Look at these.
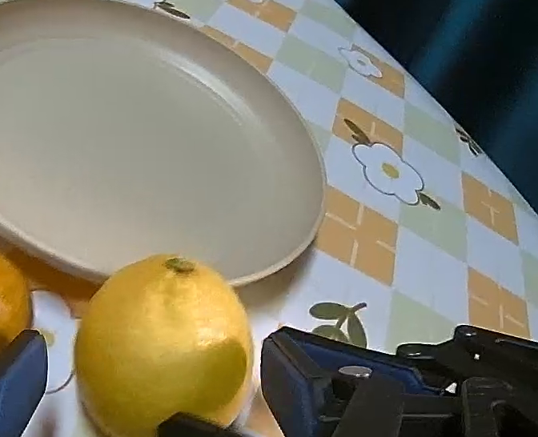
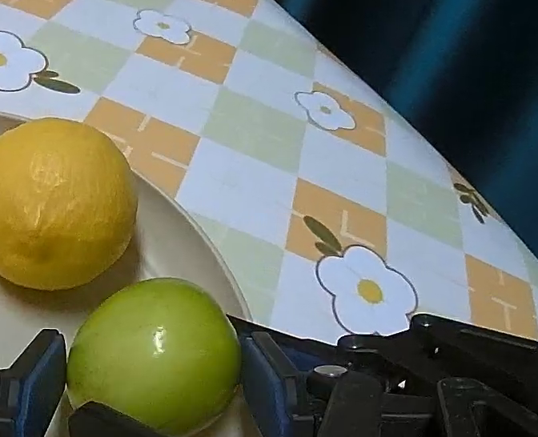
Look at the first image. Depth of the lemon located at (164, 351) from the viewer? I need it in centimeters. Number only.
15.3
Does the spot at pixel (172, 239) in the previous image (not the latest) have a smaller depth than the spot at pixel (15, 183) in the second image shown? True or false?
False
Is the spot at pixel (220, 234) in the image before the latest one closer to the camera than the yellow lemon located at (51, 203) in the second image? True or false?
False
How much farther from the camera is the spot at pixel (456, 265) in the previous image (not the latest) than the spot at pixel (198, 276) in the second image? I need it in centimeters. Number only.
14.0
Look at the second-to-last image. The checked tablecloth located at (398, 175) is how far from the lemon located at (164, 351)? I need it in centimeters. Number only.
27.0
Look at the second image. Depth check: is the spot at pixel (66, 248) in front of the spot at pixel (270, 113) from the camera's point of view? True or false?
True
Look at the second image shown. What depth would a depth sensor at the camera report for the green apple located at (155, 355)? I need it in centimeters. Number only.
14.4
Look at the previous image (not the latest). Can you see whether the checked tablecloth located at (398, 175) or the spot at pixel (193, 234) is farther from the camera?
checked tablecloth located at (398, 175)
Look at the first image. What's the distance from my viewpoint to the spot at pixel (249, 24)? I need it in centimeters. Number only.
44.0
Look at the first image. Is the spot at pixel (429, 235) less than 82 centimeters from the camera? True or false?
True
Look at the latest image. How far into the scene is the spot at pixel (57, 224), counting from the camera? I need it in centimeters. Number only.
16.4
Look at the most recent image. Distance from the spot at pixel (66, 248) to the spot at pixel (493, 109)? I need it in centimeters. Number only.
41.6
